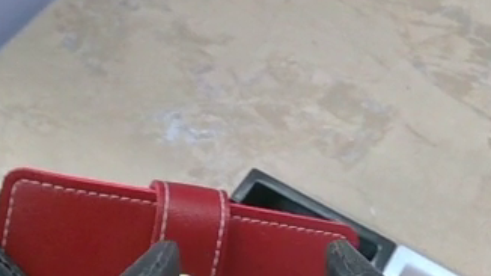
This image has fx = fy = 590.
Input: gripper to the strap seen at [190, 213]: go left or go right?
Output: left
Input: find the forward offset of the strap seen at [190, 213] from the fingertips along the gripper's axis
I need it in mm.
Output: 16 millimetres
